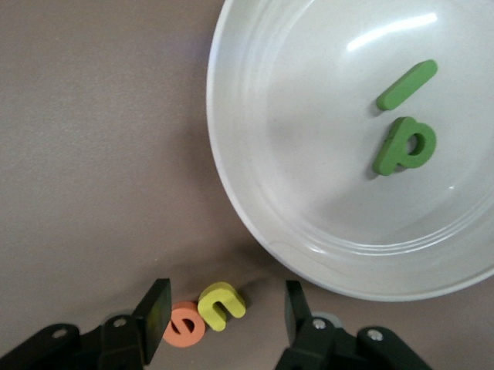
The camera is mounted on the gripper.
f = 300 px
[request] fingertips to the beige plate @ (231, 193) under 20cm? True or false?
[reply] True
